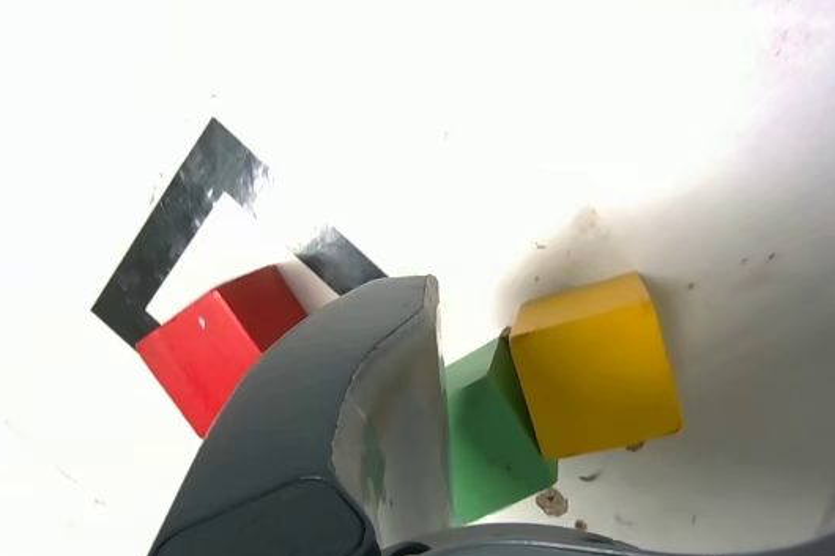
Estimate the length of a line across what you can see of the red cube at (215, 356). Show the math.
Real span ≈ 5.3 cm
Opposite edges: (167, 391), (295, 299)
Apparent span = √((295 - 167)² + (391 - 299)²) = 158 px
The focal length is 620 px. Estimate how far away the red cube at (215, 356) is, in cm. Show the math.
Distance from the camera = focal length × real span / apparent span = 620 × 5.3 / 158 = 20.8 cm
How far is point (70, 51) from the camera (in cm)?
21.8
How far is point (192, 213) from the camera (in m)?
0.226
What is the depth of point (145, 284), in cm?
23.9
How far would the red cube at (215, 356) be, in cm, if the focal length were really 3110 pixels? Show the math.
Distance from the camera = focal length × real span / apparent span = 3110 × 5.3 / 158 = 104.3 cm
